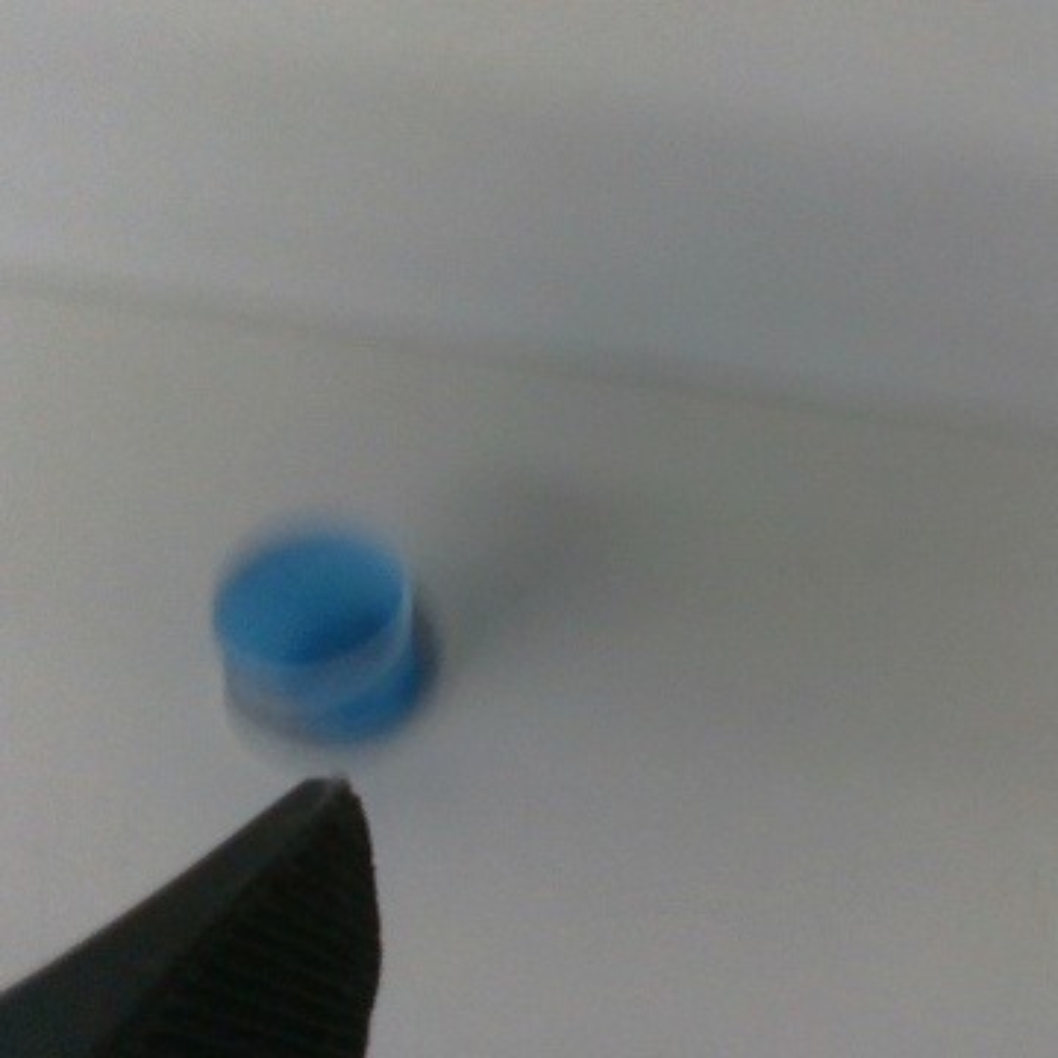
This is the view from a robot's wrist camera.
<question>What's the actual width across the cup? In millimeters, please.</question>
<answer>75 millimeters</answer>
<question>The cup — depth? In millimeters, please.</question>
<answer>511 millimeters</answer>
